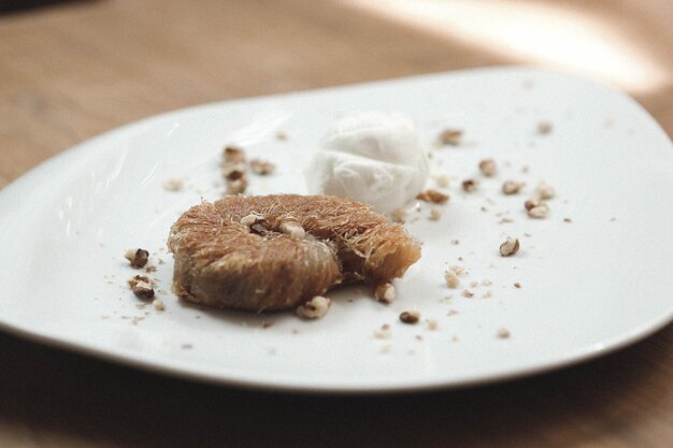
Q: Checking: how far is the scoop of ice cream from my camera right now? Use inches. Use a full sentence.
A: The camera sees the scoop of ice cream at a depth of 22.7 in.
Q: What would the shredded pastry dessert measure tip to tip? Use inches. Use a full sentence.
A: The object referred to as the shredded pastry dessert is roughly 3.4 in long.
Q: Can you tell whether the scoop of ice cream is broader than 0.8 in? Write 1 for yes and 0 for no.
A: 1
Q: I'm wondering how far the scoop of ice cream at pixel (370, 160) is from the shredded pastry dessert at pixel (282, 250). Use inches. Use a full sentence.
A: distance from the shredded pastry dessert at pixel (282, 250) to the scoop of ice cream at pixel (370, 160) is roughly 3.8 in
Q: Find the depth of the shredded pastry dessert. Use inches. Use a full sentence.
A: From the viewpoint of this photo, the shredded pastry dessert is 19.5 in away.
